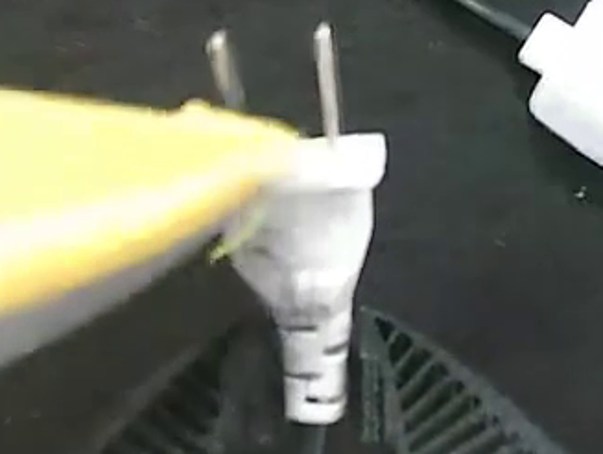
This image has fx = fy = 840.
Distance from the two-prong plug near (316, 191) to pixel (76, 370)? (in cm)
8.6 cm or so.
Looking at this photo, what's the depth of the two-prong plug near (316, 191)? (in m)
0.106 m from the camera.
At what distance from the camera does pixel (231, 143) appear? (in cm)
It's roughly 8.9 cm from the lens.
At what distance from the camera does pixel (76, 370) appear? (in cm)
The camera is 17.1 cm from pixel (76, 370).
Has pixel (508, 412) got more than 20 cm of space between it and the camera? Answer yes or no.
No.
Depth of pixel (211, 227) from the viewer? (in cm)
Looks like 8.7 cm.
